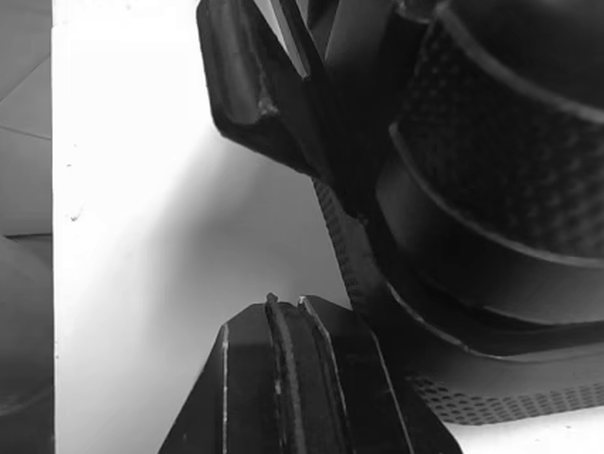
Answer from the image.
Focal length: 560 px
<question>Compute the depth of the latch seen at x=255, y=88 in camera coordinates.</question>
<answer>6.6 centimetres</answer>
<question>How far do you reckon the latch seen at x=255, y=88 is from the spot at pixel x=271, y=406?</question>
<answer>3.7 centimetres</answer>
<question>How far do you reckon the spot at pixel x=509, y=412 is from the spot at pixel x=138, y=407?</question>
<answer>6.4 centimetres</answer>
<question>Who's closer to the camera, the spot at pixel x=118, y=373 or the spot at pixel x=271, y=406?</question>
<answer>the spot at pixel x=271, y=406</answer>
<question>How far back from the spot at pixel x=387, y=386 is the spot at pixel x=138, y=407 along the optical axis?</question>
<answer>3.3 centimetres</answer>
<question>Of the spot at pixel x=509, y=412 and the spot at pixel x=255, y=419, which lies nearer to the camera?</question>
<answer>the spot at pixel x=255, y=419</answer>
